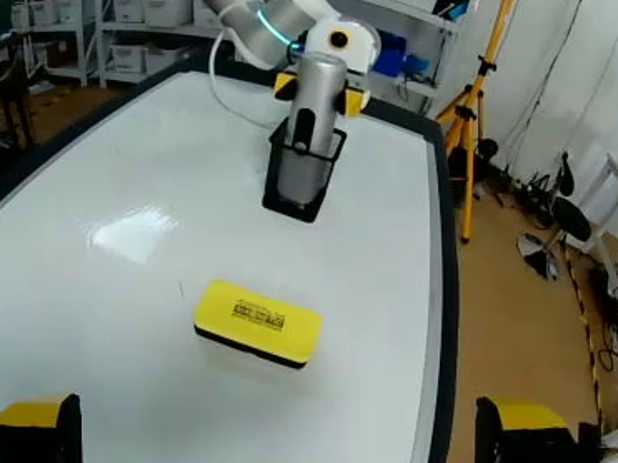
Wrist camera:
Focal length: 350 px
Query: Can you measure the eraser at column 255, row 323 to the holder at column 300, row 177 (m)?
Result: 0.178
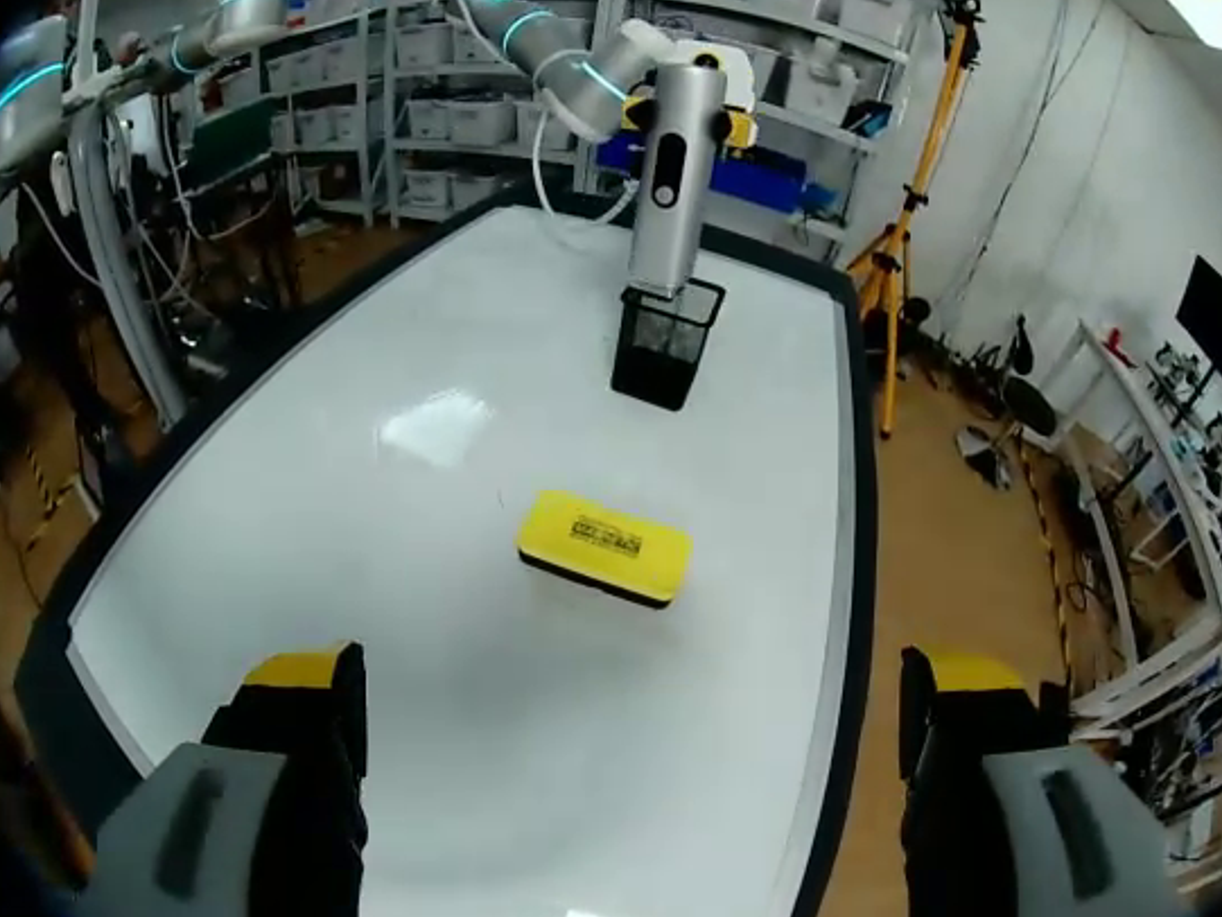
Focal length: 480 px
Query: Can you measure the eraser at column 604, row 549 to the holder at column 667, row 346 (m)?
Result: 0.183
